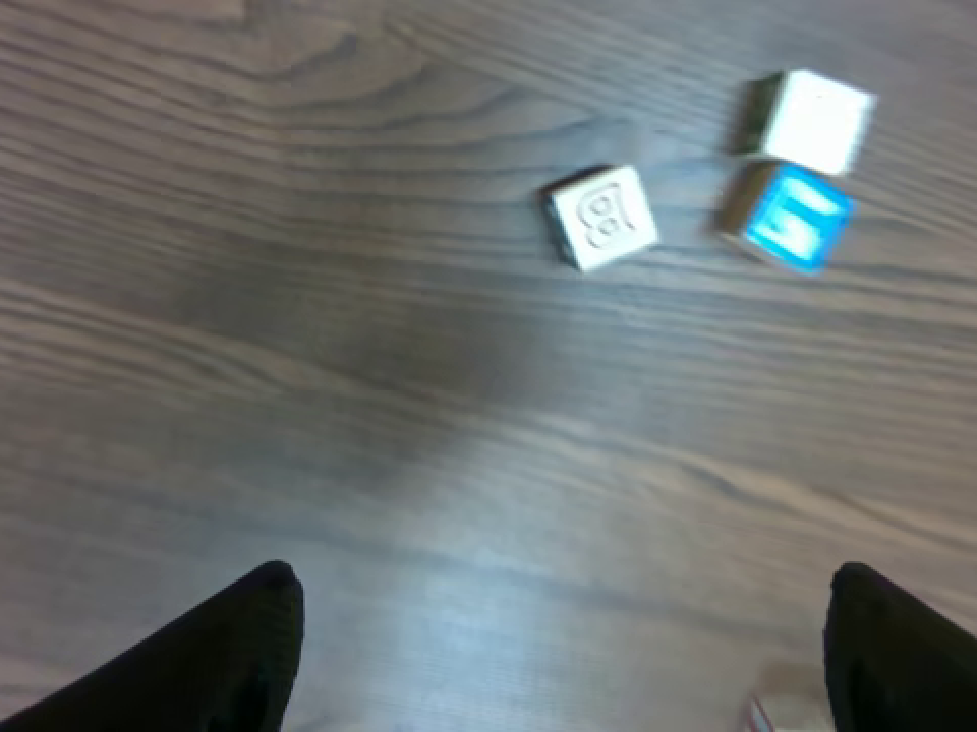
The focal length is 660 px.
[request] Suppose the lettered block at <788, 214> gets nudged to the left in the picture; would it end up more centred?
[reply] yes
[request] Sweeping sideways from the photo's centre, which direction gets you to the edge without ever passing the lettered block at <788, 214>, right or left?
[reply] left
